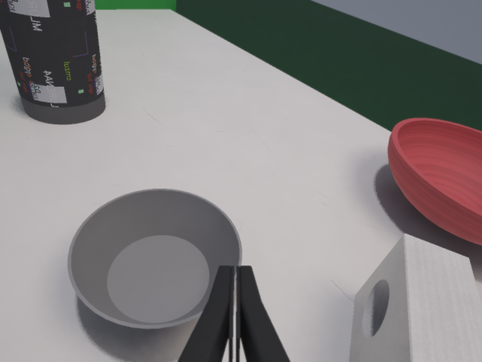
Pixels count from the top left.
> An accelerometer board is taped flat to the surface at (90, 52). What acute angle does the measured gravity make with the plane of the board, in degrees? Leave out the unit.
0
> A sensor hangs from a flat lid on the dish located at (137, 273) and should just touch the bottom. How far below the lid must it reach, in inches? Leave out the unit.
0.9
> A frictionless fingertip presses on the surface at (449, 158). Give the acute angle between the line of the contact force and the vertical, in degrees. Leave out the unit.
44
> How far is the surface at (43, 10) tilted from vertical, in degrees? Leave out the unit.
0
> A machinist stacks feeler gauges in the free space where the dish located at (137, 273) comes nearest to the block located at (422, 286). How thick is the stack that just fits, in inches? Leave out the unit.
2.4
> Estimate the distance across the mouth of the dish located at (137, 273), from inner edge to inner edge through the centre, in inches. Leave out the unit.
2.9
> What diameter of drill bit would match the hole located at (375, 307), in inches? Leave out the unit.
1.0
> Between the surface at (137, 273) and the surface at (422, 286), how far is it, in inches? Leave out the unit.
5.0
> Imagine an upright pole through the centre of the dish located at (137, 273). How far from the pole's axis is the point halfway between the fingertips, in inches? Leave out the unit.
1.8
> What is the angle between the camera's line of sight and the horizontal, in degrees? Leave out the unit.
40
